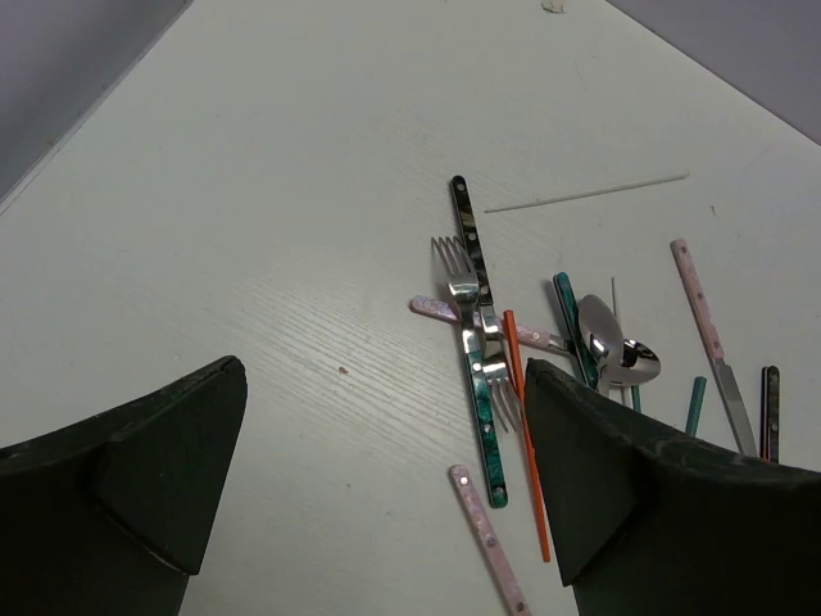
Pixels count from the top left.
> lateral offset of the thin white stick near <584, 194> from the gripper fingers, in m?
From here, 0.171 m right.
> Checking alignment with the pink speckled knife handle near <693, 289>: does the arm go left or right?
Pretty sure it's right.
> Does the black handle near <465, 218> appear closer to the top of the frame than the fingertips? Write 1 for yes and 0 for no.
1.
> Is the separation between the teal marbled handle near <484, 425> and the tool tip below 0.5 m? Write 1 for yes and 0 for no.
1
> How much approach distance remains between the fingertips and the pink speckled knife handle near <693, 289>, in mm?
Roughly 229 mm.
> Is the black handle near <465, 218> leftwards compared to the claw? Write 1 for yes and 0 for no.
0
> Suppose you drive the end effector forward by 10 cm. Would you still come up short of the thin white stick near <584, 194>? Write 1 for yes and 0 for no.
1
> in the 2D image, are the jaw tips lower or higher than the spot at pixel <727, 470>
In the 2D image, the jaw tips appear higher than the spot at pixel <727, 470>.
